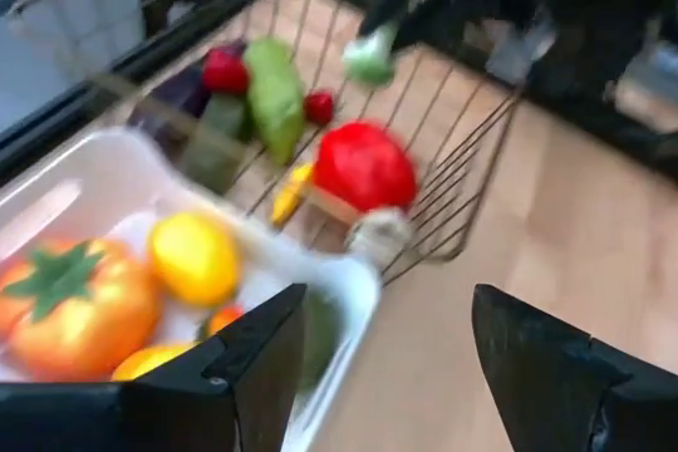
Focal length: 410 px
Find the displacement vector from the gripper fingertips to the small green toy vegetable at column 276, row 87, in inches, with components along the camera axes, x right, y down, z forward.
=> [-3.1, -5.6, 9.4]
